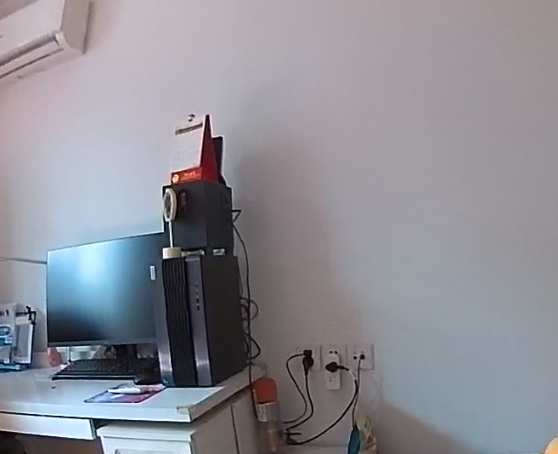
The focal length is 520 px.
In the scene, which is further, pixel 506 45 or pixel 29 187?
pixel 29 187

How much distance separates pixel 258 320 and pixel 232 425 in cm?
41.1

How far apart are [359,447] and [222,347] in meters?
0.504

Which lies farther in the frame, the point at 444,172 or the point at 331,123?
the point at 331,123

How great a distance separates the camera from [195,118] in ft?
5.359

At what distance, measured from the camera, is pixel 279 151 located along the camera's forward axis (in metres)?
1.782

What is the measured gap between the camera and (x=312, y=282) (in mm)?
1702

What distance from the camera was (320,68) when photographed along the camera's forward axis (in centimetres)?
177.2

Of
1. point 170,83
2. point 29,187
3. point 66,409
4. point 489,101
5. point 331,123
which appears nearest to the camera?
point 66,409

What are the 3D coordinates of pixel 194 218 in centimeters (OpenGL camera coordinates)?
(-25.1, 3.1, -155.3)

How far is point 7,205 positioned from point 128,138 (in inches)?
29.38

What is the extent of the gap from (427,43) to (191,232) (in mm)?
985

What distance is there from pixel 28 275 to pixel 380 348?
5.108ft

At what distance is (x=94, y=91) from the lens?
6.871ft

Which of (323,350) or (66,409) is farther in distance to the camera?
(323,350)

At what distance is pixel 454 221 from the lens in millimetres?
1579

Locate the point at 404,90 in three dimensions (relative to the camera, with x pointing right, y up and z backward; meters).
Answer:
(0.395, 0.462, -1.672)

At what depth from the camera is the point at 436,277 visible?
157.9 centimetres

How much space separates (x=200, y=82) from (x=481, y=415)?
1.540 metres

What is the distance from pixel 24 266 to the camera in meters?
2.152

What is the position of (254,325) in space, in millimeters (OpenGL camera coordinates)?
(-87, -326, -1754)

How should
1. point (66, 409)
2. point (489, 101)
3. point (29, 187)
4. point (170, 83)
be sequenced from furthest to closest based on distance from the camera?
point (29, 187), point (170, 83), point (489, 101), point (66, 409)

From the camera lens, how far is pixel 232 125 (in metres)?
1.852
